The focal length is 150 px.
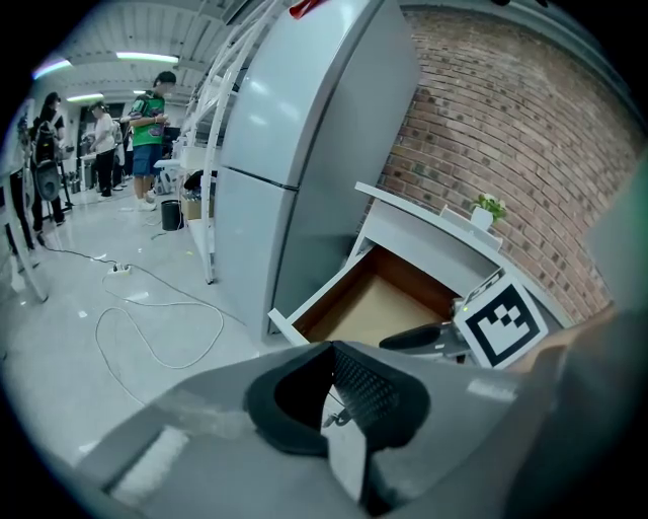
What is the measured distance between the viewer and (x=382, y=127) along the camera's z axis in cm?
45.5

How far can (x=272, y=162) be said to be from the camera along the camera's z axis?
32.4 cm

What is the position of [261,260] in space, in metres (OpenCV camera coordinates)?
(-0.197, -0.008, 0.434)

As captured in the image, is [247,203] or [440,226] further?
[247,203]

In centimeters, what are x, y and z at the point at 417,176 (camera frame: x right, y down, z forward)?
(43.5, -41.7, 62.4)

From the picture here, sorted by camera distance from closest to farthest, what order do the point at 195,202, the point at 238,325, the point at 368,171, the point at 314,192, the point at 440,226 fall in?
1. the point at 440,226
2. the point at 314,192
3. the point at 368,171
4. the point at 238,325
5. the point at 195,202

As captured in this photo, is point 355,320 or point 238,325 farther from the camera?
point 238,325

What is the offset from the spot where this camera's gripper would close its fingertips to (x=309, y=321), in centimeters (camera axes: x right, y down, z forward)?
(-4.4, 6.2, 17.6)

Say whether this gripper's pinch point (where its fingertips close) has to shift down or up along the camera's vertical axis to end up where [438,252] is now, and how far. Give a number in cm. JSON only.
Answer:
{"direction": "up", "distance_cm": 7.0}

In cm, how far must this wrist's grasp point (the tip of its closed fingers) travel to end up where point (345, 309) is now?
25.8

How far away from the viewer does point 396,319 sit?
1.141ft

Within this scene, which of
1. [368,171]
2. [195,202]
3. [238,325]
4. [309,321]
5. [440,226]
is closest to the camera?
[440,226]

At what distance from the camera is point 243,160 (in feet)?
1.291

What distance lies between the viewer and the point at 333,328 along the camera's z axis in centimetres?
32.7

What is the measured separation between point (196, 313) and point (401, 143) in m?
1.346

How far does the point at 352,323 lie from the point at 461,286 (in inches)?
9.24

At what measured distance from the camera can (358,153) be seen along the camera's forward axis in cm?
45.4

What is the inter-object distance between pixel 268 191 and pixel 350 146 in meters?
0.289

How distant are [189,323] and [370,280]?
0.825 meters

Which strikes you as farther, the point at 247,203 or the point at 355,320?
the point at 247,203

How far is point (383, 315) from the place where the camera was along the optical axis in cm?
35.4

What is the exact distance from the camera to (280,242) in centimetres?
41.6

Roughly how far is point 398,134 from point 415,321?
34.06 inches

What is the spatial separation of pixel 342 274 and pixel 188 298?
0.883 m

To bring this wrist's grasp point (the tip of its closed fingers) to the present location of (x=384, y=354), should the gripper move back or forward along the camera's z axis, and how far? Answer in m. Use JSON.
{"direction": "back", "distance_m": 0.027}

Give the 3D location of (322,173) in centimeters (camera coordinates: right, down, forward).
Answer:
(-1.5, -24.8, 39.1)

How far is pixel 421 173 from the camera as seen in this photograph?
60.8cm
